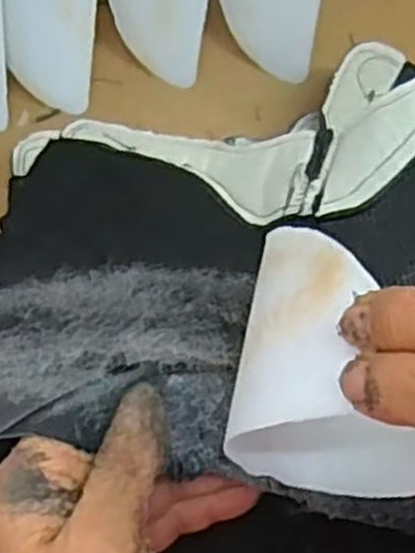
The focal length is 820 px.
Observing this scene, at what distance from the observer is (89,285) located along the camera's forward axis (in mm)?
310

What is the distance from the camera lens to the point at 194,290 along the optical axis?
30.8 centimetres

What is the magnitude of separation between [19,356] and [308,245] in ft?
0.372

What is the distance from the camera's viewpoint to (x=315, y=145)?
1.185ft

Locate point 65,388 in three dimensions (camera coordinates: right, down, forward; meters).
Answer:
(-0.048, 0.038, 0.275)

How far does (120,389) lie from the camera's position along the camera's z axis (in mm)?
279

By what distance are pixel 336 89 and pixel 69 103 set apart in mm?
163

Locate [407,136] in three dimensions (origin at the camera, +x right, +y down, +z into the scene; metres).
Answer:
(0.080, -0.057, 0.333)

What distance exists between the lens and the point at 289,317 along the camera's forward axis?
23.8 centimetres

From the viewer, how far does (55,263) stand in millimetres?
320

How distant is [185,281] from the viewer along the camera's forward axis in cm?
31.1

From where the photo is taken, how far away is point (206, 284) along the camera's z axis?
0.312 meters

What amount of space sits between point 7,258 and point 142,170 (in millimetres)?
90

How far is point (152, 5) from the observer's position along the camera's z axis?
50.7 centimetres

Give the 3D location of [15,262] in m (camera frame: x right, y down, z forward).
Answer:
(-0.077, -0.006, 0.323)

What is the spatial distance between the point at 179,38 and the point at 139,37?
0.026 meters
